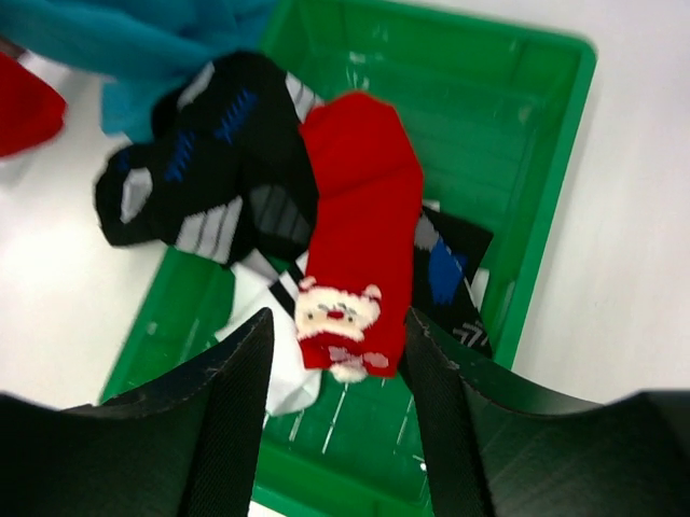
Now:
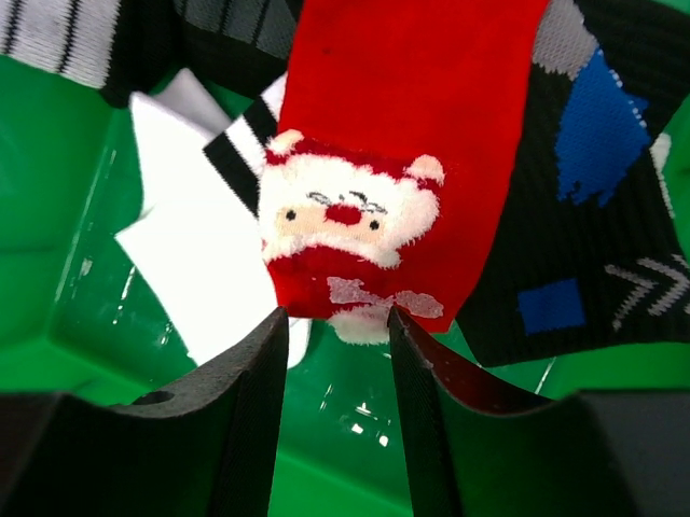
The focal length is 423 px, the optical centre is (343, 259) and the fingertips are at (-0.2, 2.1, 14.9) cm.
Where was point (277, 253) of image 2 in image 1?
[304, 336]
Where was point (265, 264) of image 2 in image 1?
[298, 341]
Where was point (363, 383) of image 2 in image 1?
[351, 413]
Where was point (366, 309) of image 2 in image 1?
[349, 363]
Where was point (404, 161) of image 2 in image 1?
[362, 288]
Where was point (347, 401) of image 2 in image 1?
[343, 425]
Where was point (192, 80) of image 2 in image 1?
[259, 255]
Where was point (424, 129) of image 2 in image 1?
[370, 273]
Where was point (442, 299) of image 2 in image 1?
[387, 356]
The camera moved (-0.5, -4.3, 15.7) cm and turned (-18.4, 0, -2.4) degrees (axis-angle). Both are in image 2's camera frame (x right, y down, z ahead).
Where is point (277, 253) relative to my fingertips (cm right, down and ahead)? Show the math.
In image 1: (304, 336)
Lens distortion: small
With the camera's turn undone = (304, 336) rotated by (18.4, 0, 2.4) degrees = (304, 197)
Disparity in y = 197 - 253 = -56 px
Pixels from centre = 197 - 259 = -62 px
Depth = (focal length · move down - pixels from centre · move ahead) / disparity = (423 · (-4.3) - (-62) · 15.7) / (-56) = (-1818.9 - (-973.4)) / (-56) = -845.5 / (-56) = 15.1 cm
Right of the camera = (x - centre x) · depth / focal length = (277 - 343) · 15.1 / 423 = -2.4 cm
Down from the camera = (y - centre y) · depth / focal length = (253 - 259) · 15.1 / 423 = -0.2 cm
Offset = (right, down, depth) - fingertips = (-2.4, -0.2, 15.1) - (-0.2, 2.1, 14.9) = (-2.2, -2.3, 0.2) cm
If I closed now, would that point be between the fingertips? no
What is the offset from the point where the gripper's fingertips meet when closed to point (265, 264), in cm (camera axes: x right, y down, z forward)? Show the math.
In image 1: (298, 341)
Lens distortion: small
With the camera's turn undone = (298, 341) rotated by (18.4, 0, 2.4) degrees = (298, 202)
Disparity in y = 202 - 264 = -62 px
Pixels from centre = 202 - 259 = -57 px
Depth = (focal length · move down - pixels from centre · move ahead) / disparity = (423 · (-4.3) - (-57) · 15.7) / (-62) = (-1818.9 - (-894.9)) / (-62) = -924 / (-62) = 14.9 cm
Right of the camera = (x - centre x) · depth / focal length = (265 - 343) · 14.9 / 423 = -2.7 cm
Down from the camera = (y - centre y) · depth / focal length = (264 - 259) · 14.9 / 423 = 0.2 cm
Offset = (right, down, depth) - fingertips = (-2.7, 0.2, 14.9) - (-0.2, 2.1, 14.9) = (-2.5, -1.9, 0.0) cm
If I closed now, would that point be between the fingertips? maybe
